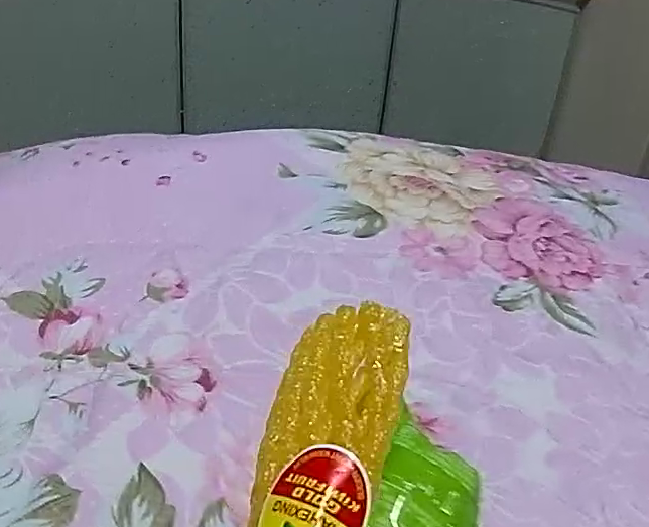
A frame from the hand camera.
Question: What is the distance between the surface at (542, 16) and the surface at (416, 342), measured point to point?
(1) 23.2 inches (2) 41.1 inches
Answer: (2)

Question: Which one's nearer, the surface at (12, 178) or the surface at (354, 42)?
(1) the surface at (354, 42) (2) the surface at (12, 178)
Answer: (2)

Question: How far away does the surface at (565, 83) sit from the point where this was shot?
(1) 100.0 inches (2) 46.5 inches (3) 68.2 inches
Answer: (2)

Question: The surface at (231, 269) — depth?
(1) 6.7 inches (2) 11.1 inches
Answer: (2)

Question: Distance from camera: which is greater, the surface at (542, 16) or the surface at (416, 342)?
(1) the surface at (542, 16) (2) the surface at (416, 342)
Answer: (1)

